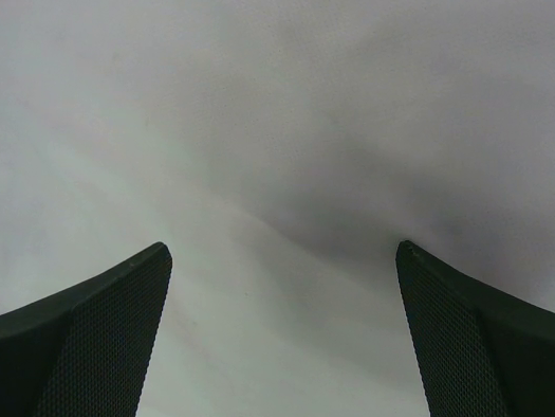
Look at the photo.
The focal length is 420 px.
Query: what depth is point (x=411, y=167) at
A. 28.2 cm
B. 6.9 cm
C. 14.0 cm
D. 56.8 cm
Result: C
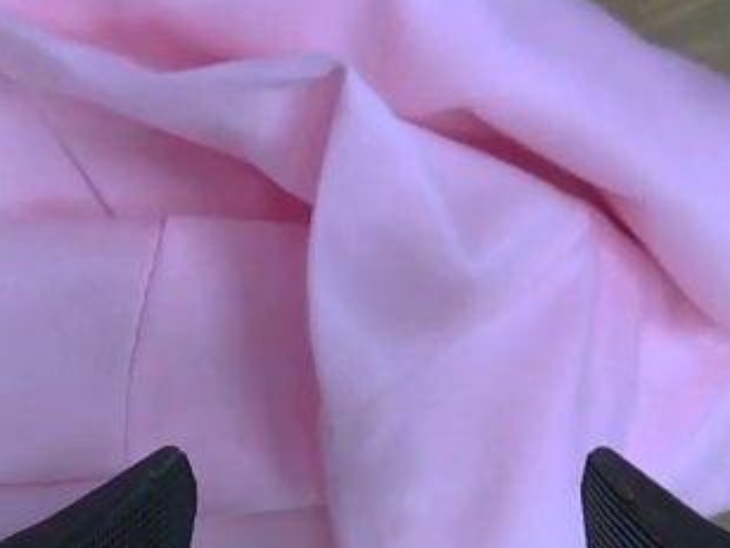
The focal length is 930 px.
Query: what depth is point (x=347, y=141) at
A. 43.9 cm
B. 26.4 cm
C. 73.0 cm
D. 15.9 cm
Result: D
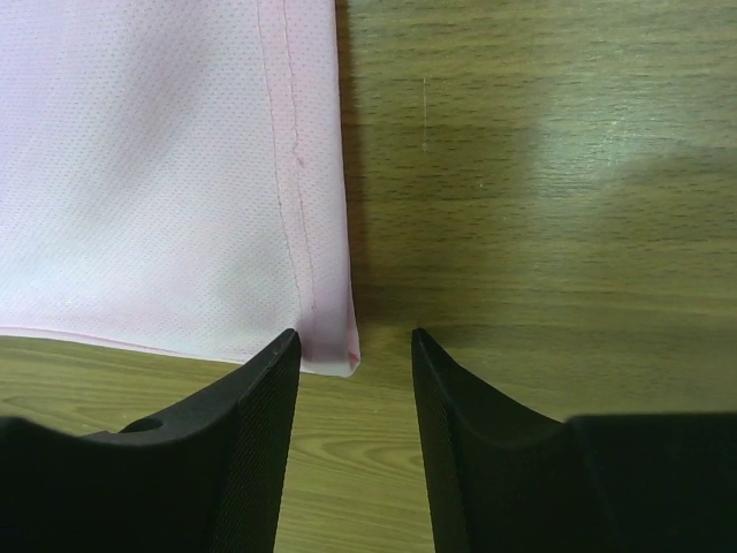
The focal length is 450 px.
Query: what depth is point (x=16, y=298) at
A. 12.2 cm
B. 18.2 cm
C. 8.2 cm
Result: B
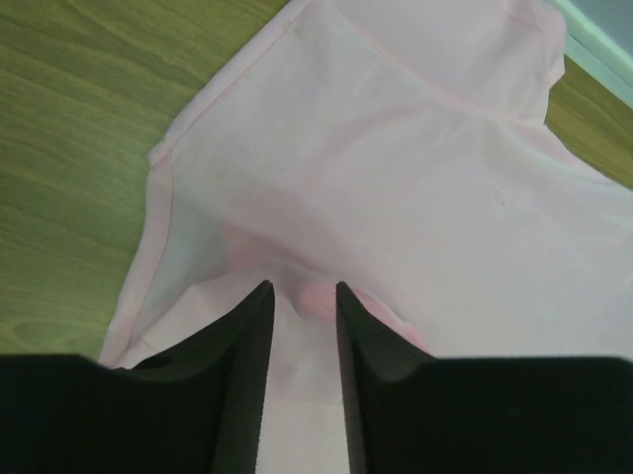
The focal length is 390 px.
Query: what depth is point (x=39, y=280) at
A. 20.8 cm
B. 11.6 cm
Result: A
